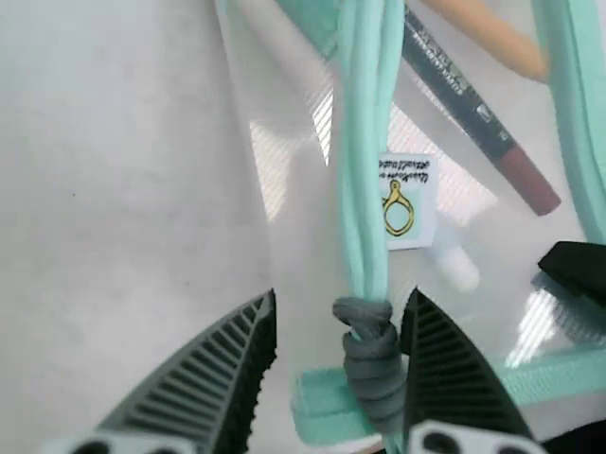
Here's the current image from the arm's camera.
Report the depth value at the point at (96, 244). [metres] 0.220
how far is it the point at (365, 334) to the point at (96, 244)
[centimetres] 15.4
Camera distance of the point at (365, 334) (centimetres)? 13.0
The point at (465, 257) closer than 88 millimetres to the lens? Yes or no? No
